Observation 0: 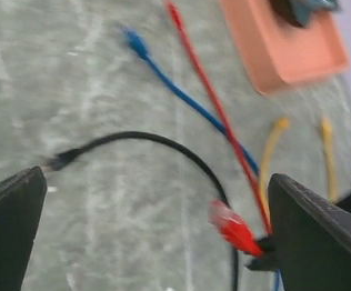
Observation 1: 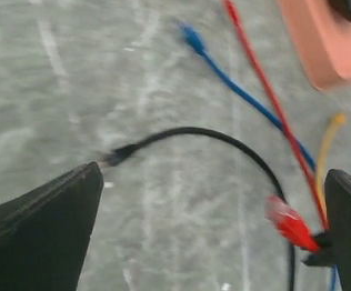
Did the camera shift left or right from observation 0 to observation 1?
left
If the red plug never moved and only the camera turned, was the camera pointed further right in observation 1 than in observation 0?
no
